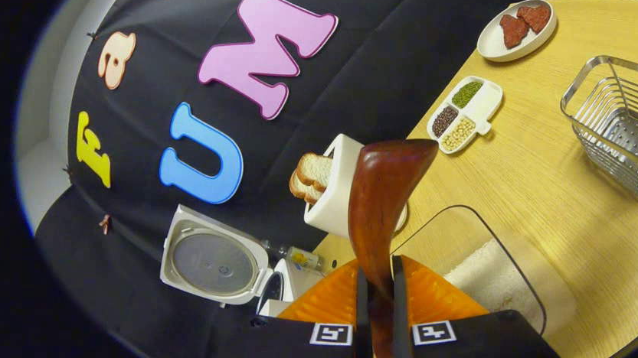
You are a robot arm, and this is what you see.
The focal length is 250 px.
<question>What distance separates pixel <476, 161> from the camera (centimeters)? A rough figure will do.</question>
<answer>31 centimeters</answer>
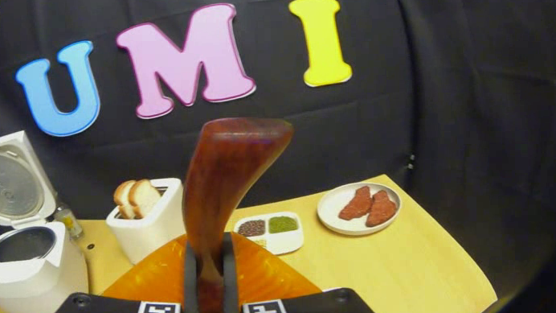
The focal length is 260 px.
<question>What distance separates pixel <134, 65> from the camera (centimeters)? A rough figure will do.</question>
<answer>60 centimeters</answer>
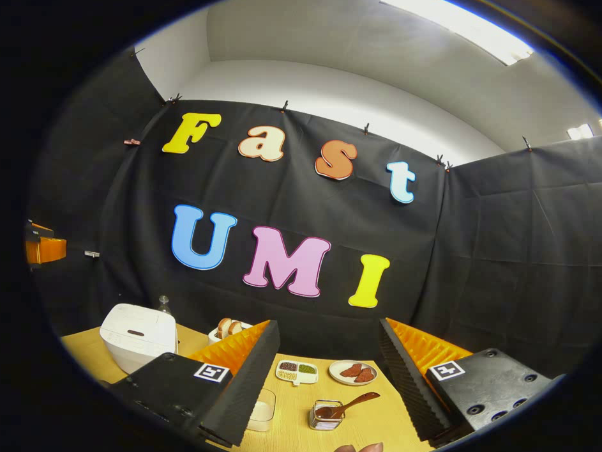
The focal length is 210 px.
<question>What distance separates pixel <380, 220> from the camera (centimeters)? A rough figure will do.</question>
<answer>100 centimeters</answer>
